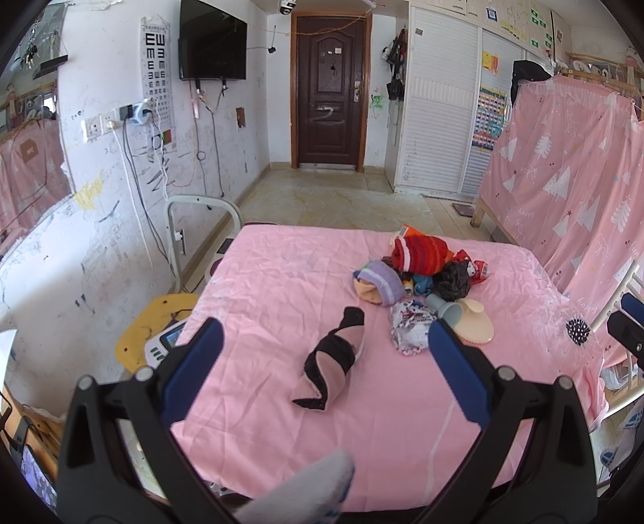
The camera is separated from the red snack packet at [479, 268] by 31.8cm.
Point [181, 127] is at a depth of 108.6cm.
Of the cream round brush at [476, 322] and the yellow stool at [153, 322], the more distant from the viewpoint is the yellow stool.
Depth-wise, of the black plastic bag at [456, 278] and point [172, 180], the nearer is the black plastic bag at [456, 278].
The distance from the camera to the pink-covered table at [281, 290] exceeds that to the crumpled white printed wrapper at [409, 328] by 6.7cm.
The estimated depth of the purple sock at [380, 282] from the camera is 28.2cm.
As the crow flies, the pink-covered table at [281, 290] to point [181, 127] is 131.8cm.
